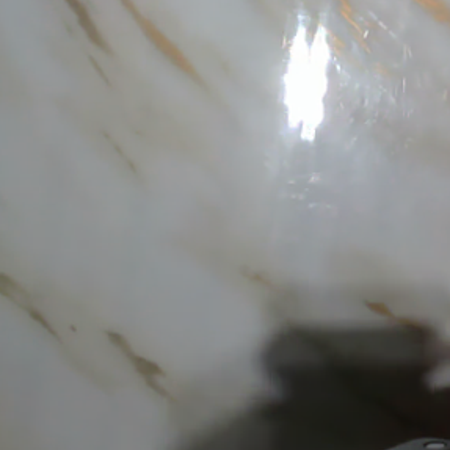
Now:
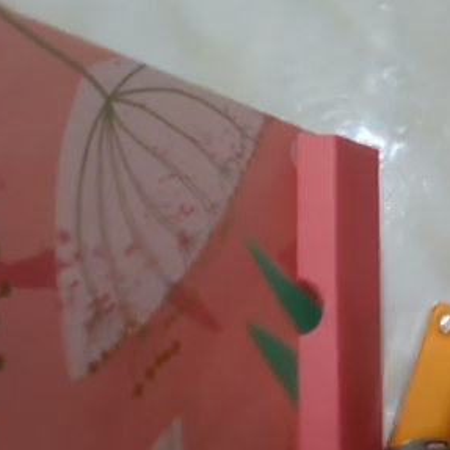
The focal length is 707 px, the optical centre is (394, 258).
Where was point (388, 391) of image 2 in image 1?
out of view
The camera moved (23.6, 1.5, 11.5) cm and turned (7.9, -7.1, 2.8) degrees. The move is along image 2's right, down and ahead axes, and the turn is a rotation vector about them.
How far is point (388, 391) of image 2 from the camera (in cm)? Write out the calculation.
Same point in image 1: out of view, so can't triangulate
Depth ≈ 29.9 cm
